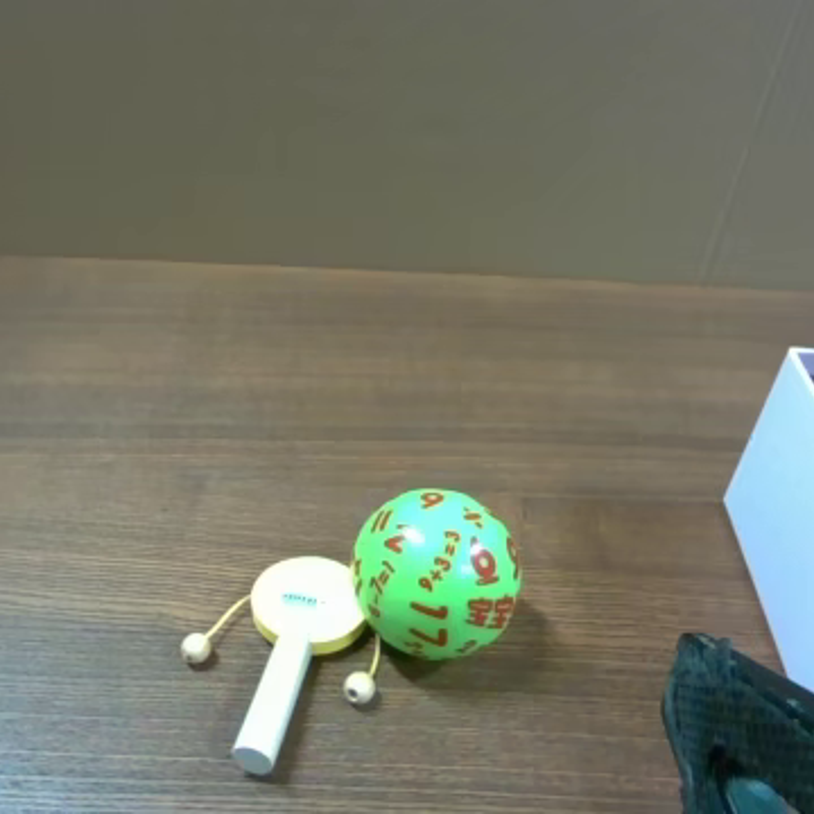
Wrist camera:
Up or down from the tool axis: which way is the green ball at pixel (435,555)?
Down.
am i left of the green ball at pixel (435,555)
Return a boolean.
True
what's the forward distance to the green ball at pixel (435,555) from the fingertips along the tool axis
About 0.143 meters.
